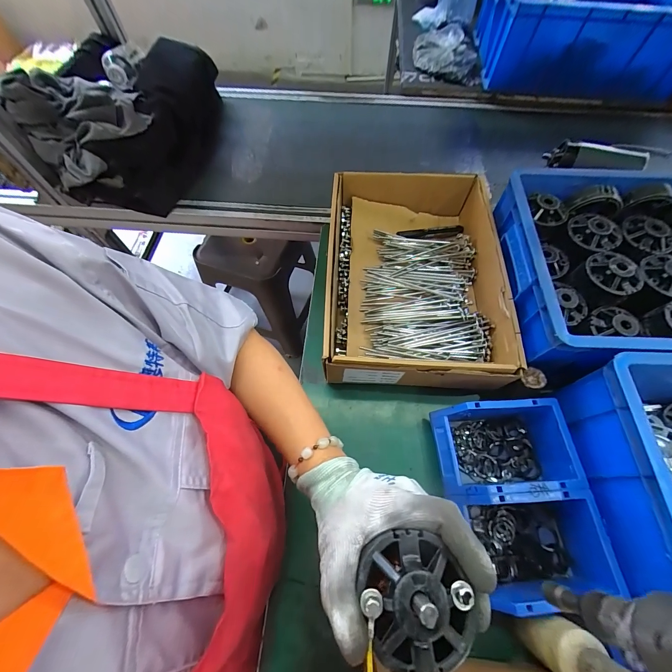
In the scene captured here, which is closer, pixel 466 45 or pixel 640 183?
pixel 640 183

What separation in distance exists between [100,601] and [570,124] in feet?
4.134

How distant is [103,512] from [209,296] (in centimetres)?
20.9

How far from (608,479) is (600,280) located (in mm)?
258

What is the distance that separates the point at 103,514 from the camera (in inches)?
6.50

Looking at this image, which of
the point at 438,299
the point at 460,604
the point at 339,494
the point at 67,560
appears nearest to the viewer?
the point at 67,560

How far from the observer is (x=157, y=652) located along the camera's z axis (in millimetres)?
181

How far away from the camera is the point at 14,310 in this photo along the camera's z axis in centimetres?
16.3

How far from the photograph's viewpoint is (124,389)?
194 millimetres

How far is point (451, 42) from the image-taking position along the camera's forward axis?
85.9 centimetres

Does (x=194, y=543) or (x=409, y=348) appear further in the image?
(x=409, y=348)

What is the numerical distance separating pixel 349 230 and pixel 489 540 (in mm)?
507

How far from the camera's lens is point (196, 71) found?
29.40 inches

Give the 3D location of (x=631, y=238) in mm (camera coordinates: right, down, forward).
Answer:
(439, -145, 455)

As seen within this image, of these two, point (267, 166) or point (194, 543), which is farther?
point (267, 166)

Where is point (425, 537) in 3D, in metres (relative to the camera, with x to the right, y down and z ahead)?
(0.059, 0.133, 0.204)

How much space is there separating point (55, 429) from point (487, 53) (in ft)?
3.812

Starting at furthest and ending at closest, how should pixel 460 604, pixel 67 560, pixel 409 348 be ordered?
pixel 409 348
pixel 460 604
pixel 67 560

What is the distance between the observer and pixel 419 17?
3.798 ft

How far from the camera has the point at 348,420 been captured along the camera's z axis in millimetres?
477

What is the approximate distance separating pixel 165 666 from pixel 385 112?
1086mm

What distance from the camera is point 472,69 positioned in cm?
88.0

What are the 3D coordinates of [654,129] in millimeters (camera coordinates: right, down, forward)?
(917, -594, 884)
